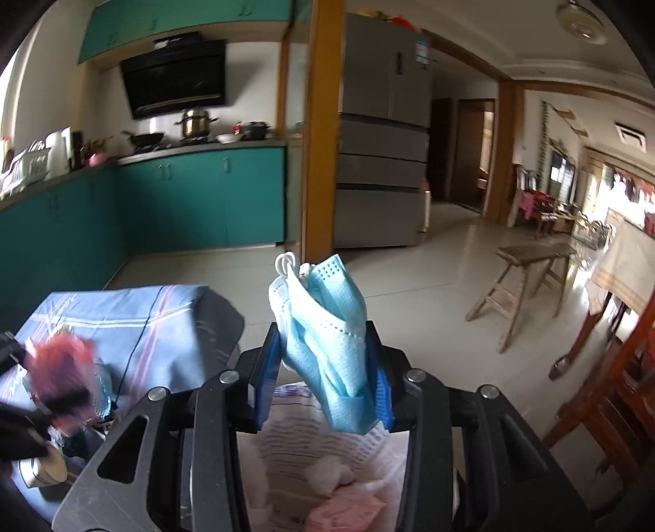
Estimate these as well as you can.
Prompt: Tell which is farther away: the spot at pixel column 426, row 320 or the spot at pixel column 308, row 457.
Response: the spot at pixel column 426, row 320

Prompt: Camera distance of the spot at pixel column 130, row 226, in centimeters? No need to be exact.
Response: 146 centimetres

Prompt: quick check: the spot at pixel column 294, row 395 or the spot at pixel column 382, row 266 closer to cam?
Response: the spot at pixel column 294, row 395

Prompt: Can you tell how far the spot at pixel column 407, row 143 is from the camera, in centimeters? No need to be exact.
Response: 161 centimetres

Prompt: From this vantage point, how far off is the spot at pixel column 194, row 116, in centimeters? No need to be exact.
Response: 145 centimetres

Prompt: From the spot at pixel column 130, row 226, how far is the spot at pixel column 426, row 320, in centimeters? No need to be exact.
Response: 206 centimetres

